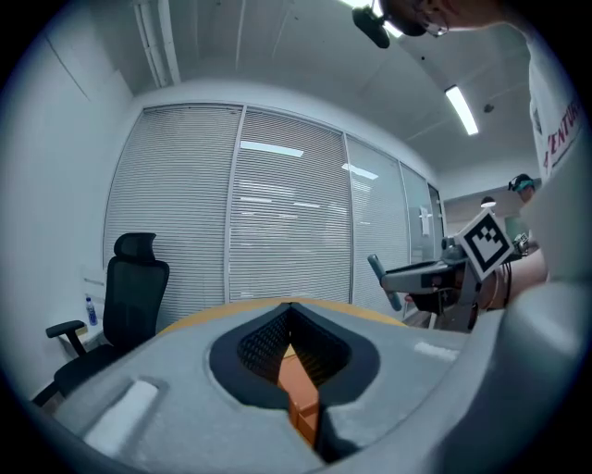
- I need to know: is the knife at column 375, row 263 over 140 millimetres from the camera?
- Yes
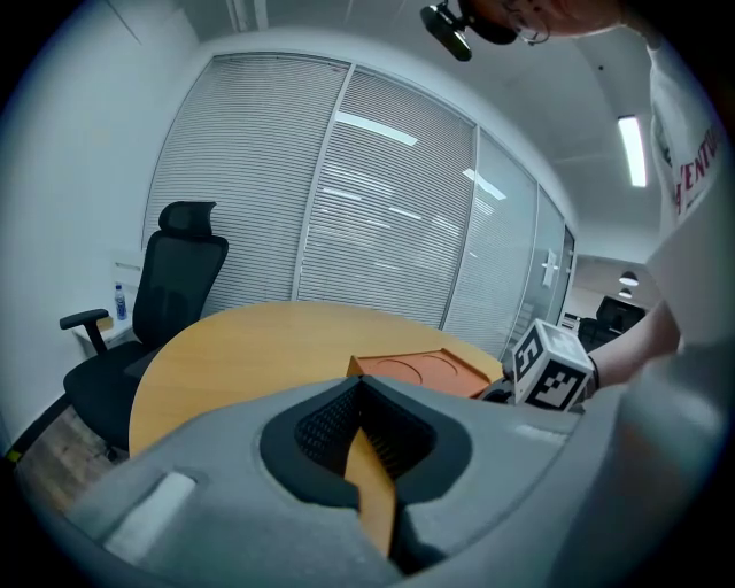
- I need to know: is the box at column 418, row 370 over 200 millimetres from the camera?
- Yes
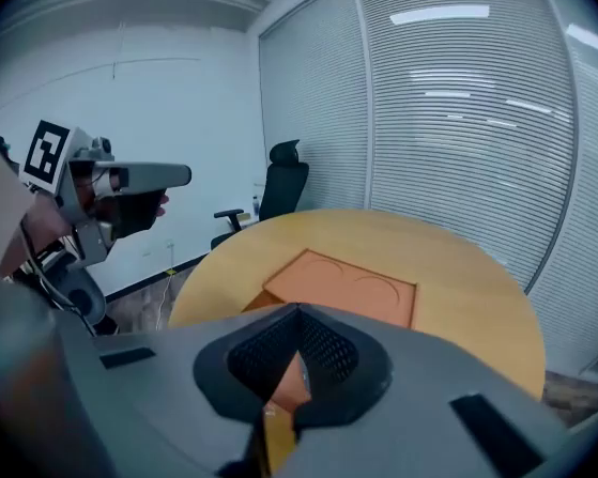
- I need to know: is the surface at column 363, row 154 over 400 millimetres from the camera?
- Yes
